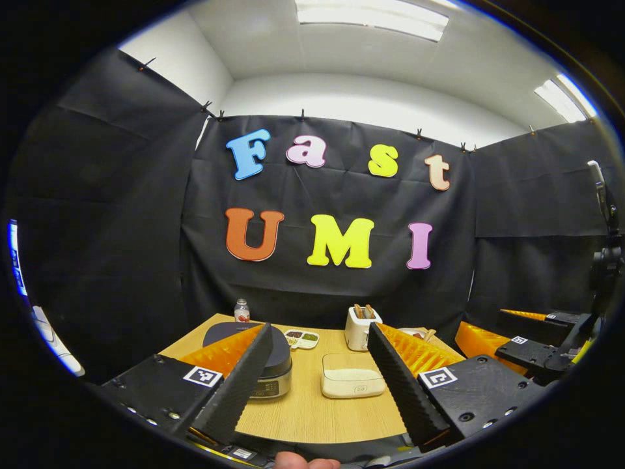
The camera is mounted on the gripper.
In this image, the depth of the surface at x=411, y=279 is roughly 101 cm.
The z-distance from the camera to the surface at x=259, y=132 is 109 cm.
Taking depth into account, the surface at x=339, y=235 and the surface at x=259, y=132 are 85 cm apart.
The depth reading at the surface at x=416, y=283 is 100 cm.
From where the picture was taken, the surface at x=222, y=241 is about 105 cm away.
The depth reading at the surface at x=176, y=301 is 93 cm.
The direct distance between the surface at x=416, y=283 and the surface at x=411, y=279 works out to 4 cm.
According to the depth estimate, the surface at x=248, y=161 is 109 cm from the camera.
